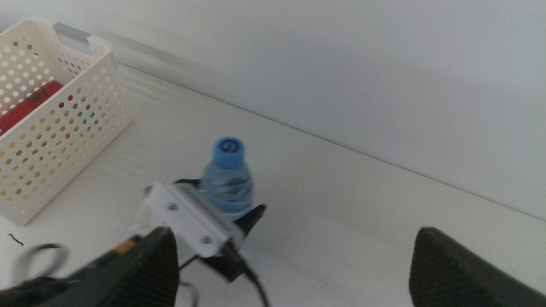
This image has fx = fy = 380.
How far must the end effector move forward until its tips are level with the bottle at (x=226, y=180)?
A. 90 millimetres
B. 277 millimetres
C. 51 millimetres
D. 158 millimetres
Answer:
B
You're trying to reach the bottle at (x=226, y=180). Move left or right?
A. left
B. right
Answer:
A
